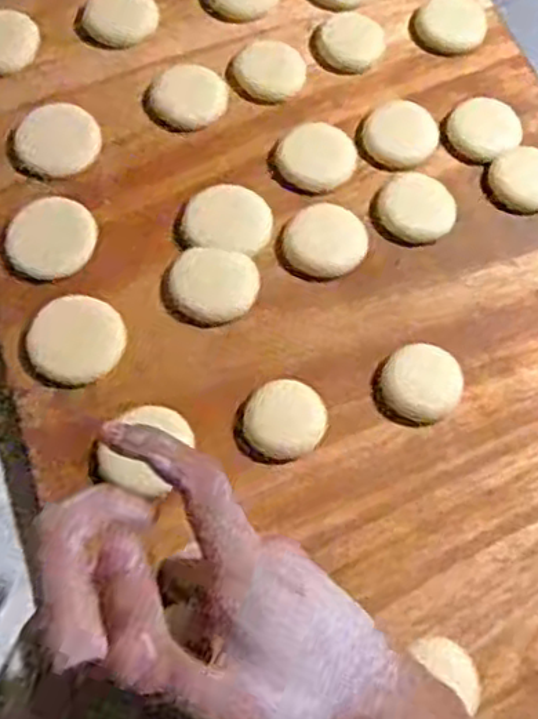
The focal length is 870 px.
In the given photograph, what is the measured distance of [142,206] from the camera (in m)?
0.594

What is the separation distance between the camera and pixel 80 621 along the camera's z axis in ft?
1.123

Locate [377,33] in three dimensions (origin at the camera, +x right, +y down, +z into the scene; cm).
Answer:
(8.2, -25.0, 63.7)

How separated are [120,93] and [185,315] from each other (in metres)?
0.182

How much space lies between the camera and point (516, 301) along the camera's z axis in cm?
56.4

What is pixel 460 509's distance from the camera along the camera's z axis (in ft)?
1.722

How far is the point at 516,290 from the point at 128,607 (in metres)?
0.341

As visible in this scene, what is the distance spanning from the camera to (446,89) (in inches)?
25.22

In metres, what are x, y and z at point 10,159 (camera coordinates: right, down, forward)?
(-0.176, -0.137, 0.597)

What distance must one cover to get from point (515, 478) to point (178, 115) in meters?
0.339

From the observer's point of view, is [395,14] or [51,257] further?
[395,14]

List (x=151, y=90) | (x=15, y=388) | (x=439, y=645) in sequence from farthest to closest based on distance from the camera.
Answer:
(x=151, y=90) → (x=15, y=388) → (x=439, y=645)

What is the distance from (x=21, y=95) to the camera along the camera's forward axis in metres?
0.619

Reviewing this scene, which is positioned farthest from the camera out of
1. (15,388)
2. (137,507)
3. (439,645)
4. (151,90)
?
(151,90)

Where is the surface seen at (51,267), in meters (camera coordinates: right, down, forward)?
(-0.140, -0.061, 0.576)

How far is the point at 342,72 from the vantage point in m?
0.635

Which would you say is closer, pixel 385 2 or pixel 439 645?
pixel 439 645

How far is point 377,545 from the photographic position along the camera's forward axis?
518mm

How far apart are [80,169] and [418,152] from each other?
23.7cm

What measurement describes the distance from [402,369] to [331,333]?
0.054 meters

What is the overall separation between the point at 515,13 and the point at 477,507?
1.805 metres

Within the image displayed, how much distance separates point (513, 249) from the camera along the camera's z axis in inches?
22.96
